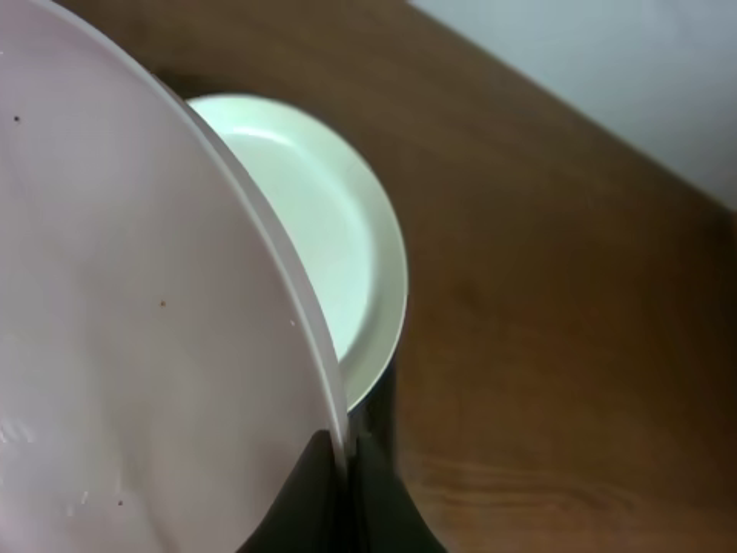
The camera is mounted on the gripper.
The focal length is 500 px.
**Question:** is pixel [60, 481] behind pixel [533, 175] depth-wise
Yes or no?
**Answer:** No.

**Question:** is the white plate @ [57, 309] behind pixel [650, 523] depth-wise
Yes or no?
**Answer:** No.

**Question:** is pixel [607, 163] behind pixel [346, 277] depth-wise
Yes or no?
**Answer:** Yes.

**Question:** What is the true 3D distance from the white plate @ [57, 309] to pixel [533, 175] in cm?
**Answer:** 45.7 cm.

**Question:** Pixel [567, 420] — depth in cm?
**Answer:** 42.6 cm.

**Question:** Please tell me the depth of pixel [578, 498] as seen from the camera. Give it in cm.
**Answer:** 40.9 cm.

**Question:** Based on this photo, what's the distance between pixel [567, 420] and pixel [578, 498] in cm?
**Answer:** 6.1 cm.

